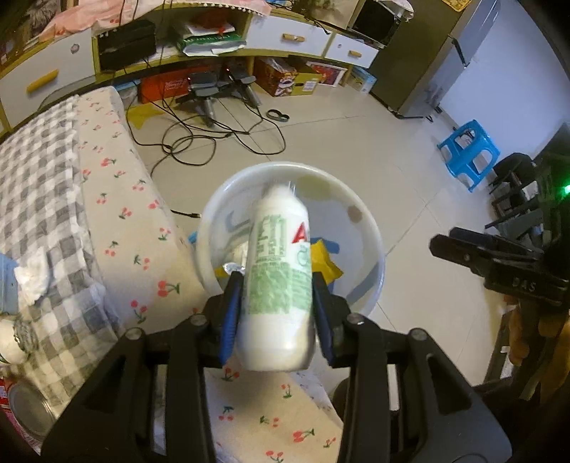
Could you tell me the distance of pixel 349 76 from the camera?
126.7 cm

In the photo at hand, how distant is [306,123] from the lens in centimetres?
83.8

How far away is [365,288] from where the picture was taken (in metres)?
0.205

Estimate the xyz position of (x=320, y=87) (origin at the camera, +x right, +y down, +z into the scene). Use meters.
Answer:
(0.266, -0.810, 1.103)

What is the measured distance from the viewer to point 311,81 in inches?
36.02

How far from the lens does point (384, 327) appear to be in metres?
0.501

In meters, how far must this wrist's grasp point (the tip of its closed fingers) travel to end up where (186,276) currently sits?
0.066

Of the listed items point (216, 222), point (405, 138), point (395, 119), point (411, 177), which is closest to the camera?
point (216, 222)

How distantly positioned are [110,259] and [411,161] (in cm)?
128.4

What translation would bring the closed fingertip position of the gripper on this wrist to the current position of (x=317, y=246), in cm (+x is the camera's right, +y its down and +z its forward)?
(5.5, -0.5, 15.2)

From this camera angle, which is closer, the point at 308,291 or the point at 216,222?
the point at 308,291

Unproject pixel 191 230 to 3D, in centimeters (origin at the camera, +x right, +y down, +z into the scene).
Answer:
(-19.9, 1.6, 49.0)

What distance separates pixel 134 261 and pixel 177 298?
45 mm

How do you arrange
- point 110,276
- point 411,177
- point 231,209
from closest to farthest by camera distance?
point 110,276
point 231,209
point 411,177

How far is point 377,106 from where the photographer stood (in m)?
1.268

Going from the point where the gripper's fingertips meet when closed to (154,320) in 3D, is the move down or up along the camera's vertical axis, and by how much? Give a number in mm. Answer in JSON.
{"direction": "down", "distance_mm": 32}

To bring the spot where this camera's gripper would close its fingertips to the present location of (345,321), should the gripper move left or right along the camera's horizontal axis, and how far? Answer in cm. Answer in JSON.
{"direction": "right", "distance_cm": 2.7}

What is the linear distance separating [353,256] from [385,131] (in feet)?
3.724

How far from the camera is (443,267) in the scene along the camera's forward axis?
2.266 feet

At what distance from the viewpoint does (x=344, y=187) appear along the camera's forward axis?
23.9cm

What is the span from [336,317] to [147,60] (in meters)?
0.820

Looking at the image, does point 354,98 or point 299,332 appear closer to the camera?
point 299,332

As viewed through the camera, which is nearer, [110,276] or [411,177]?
[110,276]

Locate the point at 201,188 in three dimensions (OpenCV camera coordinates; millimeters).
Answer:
(-195, -92, 549)

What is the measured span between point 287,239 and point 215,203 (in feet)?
0.352

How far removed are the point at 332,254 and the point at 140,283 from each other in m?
0.241

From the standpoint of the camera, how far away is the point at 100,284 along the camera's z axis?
11.9cm
